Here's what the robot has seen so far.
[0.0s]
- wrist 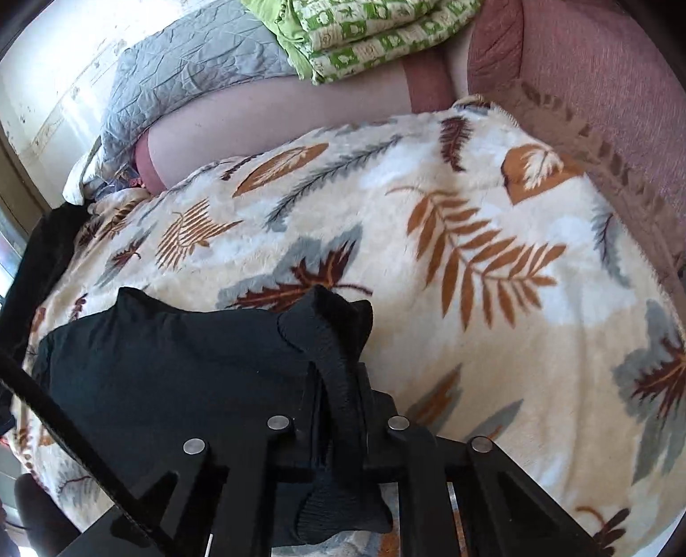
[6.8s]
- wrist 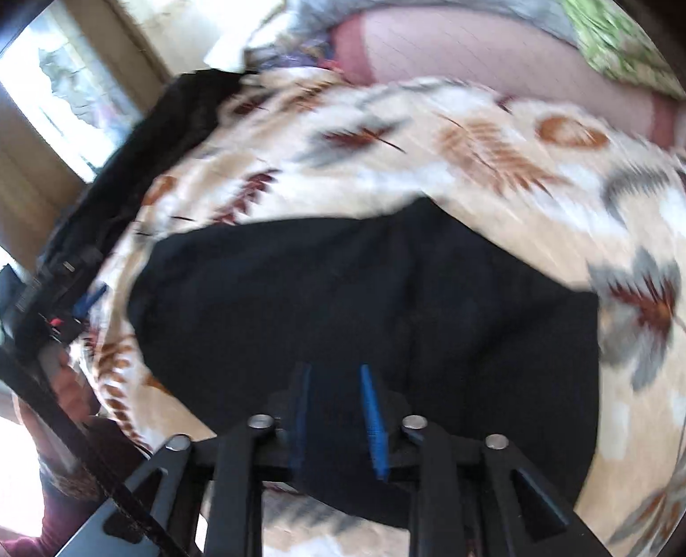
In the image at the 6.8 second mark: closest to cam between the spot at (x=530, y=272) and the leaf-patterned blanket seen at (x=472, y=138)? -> The spot at (x=530, y=272) is in front.
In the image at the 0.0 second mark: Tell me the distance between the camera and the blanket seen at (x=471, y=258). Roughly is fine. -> The blanket seen at (x=471, y=258) sits about 21 cm away.
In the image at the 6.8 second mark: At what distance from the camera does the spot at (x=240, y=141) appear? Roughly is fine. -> It's 38 cm away.
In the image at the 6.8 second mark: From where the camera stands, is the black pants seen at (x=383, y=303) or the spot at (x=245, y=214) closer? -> The black pants seen at (x=383, y=303), by the look of it.
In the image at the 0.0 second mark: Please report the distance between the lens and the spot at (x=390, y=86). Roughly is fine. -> Roughly 44 cm.
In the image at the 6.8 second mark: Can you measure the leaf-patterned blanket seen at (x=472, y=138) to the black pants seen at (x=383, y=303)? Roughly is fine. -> About 24 cm apart.
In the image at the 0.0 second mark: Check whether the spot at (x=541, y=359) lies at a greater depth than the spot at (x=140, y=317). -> no
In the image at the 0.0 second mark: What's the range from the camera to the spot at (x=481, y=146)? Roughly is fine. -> Approximately 32 cm.
